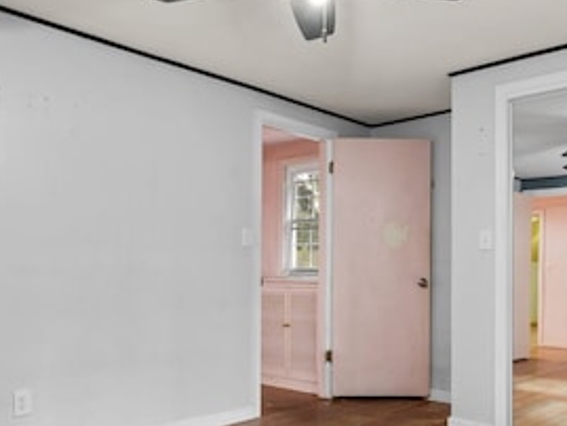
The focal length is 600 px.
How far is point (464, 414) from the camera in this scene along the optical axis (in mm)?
3796

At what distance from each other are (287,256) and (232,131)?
195cm

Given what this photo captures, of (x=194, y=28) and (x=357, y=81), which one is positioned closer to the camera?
(x=194, y=28)

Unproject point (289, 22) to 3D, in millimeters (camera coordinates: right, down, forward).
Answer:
(31, -980, 3253)

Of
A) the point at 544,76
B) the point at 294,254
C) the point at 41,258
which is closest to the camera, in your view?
the point at 41,258

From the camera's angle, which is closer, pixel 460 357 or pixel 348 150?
pixel 460 357

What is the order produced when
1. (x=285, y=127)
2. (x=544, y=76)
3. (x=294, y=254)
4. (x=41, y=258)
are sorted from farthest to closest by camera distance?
(x=294, y=254), (x=285, y=127), (x=544, y=76), (x=41, y=258)

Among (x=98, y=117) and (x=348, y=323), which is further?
(x=348, y=323)

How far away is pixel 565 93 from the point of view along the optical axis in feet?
12.1

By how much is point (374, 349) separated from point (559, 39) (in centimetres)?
261

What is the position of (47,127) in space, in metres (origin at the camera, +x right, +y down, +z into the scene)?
(-1.26, -0.44, 3.24)

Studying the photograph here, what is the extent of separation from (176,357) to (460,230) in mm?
2013

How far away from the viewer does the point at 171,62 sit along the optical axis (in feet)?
12.7

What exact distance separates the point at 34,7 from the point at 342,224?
9.15 feet

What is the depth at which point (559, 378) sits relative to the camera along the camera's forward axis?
4.13 metres

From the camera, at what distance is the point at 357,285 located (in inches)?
194

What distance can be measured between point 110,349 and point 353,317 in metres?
2.16

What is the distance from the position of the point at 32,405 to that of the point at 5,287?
2.06 ft

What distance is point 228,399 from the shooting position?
13.2ft

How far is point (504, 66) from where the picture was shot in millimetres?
3880

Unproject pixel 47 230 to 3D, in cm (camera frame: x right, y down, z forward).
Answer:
(-125, 11, 318)

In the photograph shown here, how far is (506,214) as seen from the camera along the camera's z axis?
3.76 metres

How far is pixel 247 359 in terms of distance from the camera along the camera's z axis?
4.18 m
